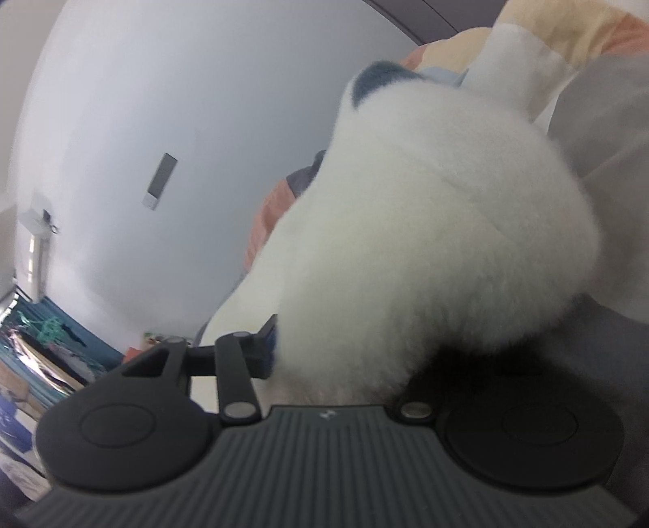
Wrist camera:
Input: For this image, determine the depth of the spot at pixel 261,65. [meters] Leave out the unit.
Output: 1.284
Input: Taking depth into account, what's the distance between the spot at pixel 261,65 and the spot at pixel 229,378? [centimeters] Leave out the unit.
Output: 159.7
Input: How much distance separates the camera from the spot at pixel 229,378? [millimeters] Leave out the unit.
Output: 70
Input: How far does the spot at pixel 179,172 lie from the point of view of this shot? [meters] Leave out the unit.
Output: 1.488
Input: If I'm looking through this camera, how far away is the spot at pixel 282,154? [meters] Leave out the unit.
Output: 1.505
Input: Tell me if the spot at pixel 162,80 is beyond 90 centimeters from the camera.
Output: Yes.
